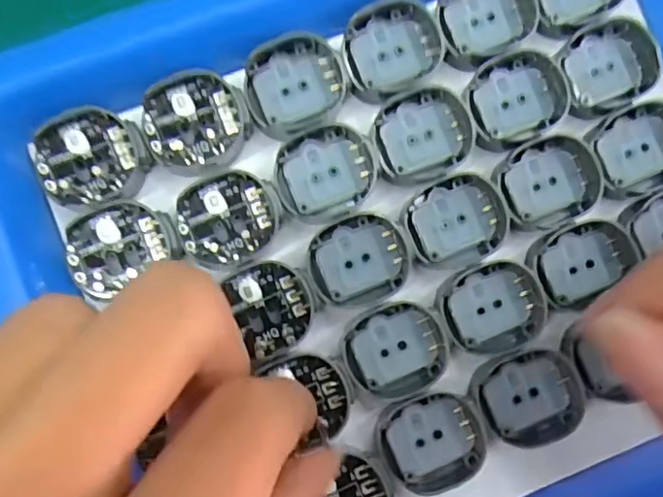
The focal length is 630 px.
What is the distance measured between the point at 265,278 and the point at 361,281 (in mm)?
27

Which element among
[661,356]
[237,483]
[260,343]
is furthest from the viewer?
[260,343]

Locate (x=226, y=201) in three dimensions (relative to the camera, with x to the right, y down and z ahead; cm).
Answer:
(-2.9, -1.3, 17.4)

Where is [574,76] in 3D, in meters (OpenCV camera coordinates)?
(0.072, -0.051, 0.187)

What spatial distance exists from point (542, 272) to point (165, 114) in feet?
0.38

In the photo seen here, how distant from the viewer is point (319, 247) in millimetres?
177

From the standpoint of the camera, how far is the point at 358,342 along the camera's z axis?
0.576 ft

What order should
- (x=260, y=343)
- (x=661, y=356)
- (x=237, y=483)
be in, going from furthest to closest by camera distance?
(x=260, y=343) → (x=661, y=356) → (x=237, y=483)

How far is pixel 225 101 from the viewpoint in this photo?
0.17 meters

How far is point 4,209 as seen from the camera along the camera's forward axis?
0.16m

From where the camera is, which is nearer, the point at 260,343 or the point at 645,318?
the point at 645,318

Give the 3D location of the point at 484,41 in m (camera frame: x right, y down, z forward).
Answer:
(0.045, -0.061, 0.185)

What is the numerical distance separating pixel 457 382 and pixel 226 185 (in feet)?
0.28

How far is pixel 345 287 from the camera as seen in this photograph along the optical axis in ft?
0.58

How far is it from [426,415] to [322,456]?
37 millimetres

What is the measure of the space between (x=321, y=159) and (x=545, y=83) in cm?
7.0

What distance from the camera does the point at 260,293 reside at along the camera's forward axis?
0.17 m

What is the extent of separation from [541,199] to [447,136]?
3.3 cm

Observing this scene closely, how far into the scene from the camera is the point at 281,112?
0.18 meters

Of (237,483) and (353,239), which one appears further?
(353,239)

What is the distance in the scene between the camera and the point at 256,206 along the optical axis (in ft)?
0.57

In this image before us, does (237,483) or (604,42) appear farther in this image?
(604,42)

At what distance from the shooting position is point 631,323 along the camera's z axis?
122 millimetres
